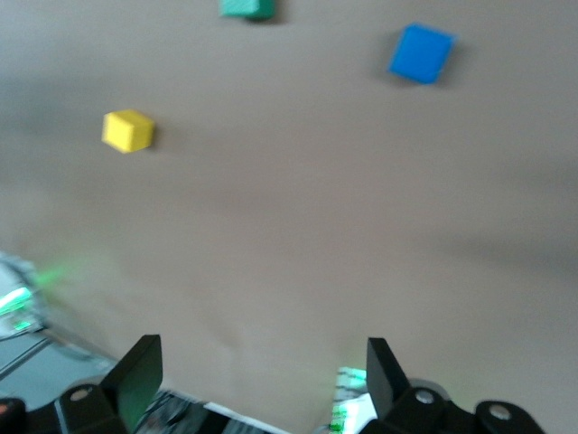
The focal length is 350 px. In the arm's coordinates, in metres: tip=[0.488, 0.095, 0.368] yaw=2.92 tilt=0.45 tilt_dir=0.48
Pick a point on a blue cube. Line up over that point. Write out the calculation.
Blue cube: at (424, 47)
Where the gripper would land: (373, 162)
Offset right in the image ≈ 0.049 m
Offset up in the image ≈ 0.141 m
Image right, in the arm's axes = (cos(yaw), sin(yaw)) = (cos(2.92), sin(2.92)) = (-0.976, 0.220)
Image up, in the arm's axes = (-sin(yaw), cos(yaw)) = (-0.220, -0.976)
Move = offset right × image right + offset up × image up = 0.049 × (-0.976, 0.220) + 0.141 × (-0.220, -0.976) = (-0.079, -0.127) m
New position = tip + move = (0.488, 0.095) + (-0.079, -0.127) = (0.409, -0.032) m
Distance to move = √((-0.079)² + (-0.127)²) = 0.150 m
Lined up before moving (within 0.02 m)? 0.150 ≥ 0.02, so no
